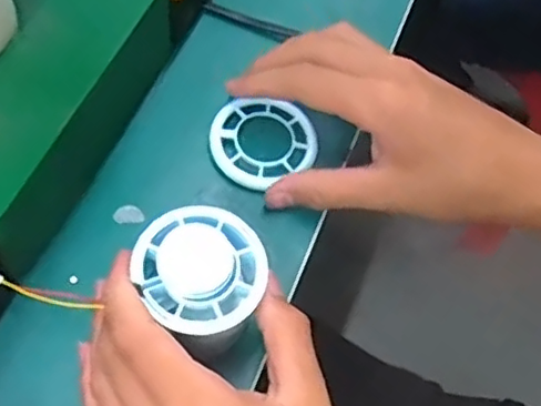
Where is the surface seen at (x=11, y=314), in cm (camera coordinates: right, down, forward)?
(-12.0, 5.2, 32.4)

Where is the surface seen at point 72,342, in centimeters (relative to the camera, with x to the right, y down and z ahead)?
(-9.4, 6.6, 32.9)

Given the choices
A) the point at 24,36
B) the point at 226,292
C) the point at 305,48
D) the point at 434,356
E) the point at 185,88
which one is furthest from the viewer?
the point at 434,356

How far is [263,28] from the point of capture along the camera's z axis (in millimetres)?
408

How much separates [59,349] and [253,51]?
19.7 centimetres

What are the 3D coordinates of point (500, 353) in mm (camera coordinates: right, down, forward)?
(367, 240, 1106)

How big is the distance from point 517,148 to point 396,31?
0.129m

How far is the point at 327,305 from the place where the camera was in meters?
1.141

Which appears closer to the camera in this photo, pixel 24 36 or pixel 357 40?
pixel 24 36

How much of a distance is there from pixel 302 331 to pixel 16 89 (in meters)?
0.162

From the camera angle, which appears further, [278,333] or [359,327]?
[359,327]

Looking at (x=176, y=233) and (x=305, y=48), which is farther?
(x=305, y=48)

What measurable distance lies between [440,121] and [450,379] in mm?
902

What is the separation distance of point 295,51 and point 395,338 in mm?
869

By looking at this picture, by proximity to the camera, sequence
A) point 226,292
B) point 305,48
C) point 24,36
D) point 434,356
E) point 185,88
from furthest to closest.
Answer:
point 434,356 → point 185,88 → point 305,48 → point 24,36 → point 226,292

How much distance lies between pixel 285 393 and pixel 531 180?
149 mm

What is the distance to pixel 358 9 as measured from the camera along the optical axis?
42.5 cm

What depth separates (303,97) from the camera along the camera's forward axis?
340 mm

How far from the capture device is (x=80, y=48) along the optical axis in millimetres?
316

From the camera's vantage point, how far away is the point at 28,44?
1.029 ft

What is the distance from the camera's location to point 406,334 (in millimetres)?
1140

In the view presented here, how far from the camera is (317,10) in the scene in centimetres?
42.4

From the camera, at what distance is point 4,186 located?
0.941 ft
